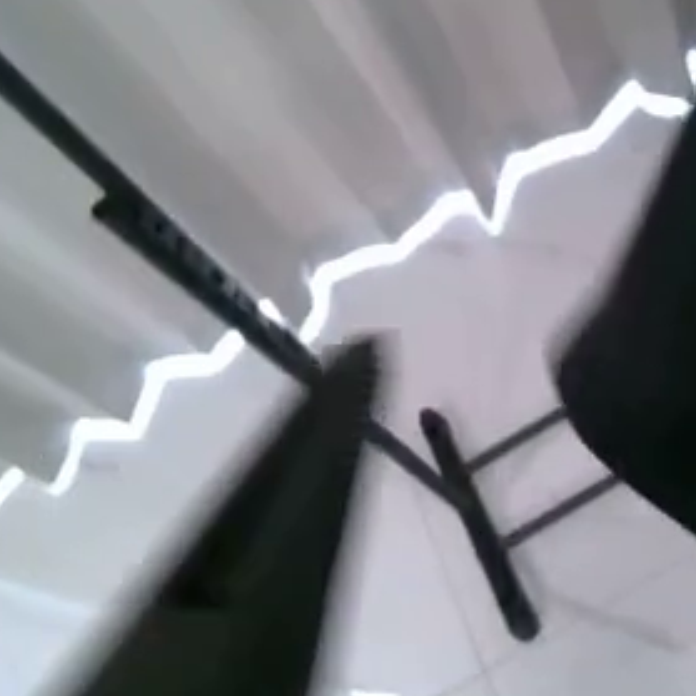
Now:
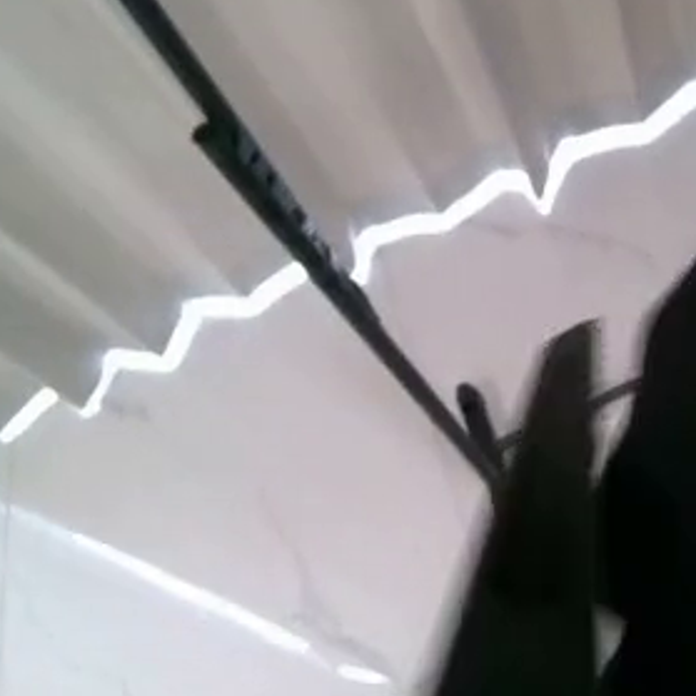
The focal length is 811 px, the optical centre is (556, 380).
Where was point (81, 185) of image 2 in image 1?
[22, 257]
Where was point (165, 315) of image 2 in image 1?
[129, 381]
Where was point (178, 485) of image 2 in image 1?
[156, 545]
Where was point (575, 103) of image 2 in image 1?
[516, 118]
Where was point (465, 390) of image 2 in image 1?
[428, 415]
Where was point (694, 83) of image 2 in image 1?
[632, 83]
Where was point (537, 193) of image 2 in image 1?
[486, 213]
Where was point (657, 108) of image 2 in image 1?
[599, 113]
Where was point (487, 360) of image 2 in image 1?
[452, 383]
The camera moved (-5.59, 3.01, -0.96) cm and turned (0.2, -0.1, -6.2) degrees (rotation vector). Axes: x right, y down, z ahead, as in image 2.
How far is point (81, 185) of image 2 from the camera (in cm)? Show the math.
Match in image 1: (22, 257)
Lens distortion: too large to triangulate
Depth by eye ≈ 123.8 cm
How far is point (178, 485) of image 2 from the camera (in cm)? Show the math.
Match in image 1: (156, 545)
Lens distortion: small
Corrected for the turn = (156, 545) rotated by (-0.2, 0.1, 6.2) degrees = (142, 504)
Shift in x = 142 - 178 = -36 px
Pixels from centre = 142 - 556 = -414 px
Depth = (focal length × move right - pixels from centre × move ahead) / shift = (811 × (-5.59) - (-414) × (-0.96)) / (-36) = (-4533.49 - 397.44) / (-36) = -4930.93 / (-36) = 137.0 cm
